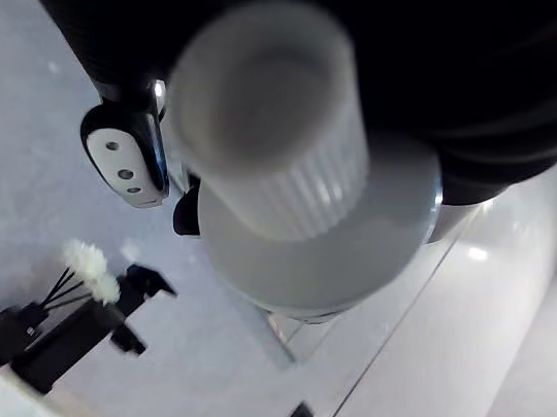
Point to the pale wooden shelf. Not in this picture
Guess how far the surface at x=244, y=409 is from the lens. 0.512 m
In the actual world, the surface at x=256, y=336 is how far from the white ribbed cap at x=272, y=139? 0.528 m
